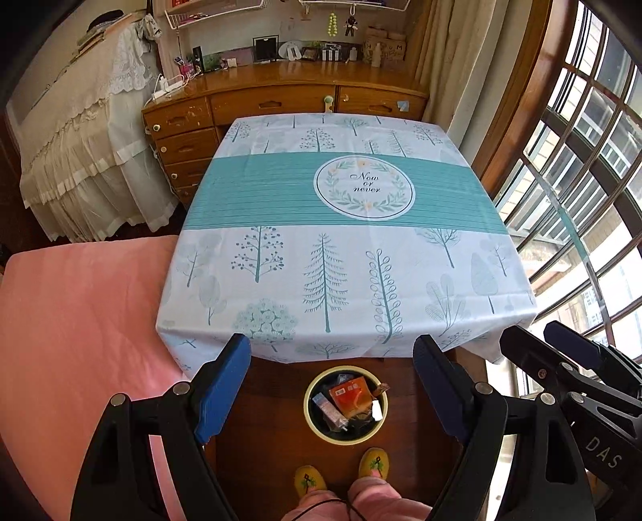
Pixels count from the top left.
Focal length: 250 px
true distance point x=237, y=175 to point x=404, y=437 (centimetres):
104.8
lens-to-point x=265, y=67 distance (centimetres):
81.5
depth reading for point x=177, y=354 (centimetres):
36.9
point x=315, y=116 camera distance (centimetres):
63.4
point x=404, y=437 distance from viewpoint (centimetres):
80.1
